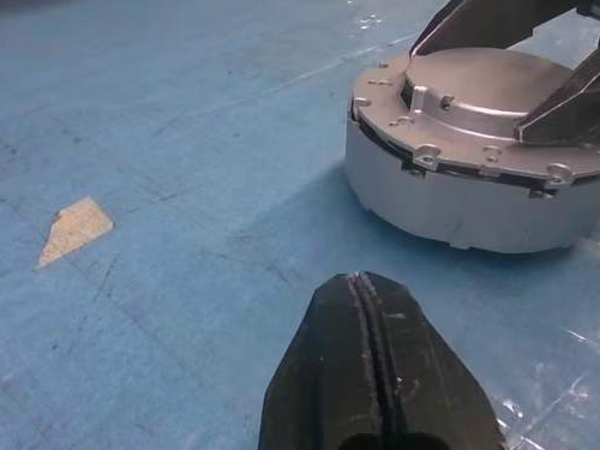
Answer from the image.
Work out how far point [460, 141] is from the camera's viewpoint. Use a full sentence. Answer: The range from the camera to point [460, 141] is 0.138 m.
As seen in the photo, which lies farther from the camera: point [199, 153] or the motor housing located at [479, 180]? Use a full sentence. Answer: Seen from the camera, of point [199, 153] and the motor housing located at [479, 180] the further one is point [199, 153].
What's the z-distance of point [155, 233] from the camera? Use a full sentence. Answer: In this image, the depth of point [155, 233] is roughly 0.167 m.
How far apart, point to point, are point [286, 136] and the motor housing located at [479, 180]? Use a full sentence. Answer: The motor housing located at [479, 180] lies at a distance from point [286, 136] of about 0.107 m.
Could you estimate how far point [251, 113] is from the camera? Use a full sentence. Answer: The distance from the camera to point [251, 113] is 0.236 m.
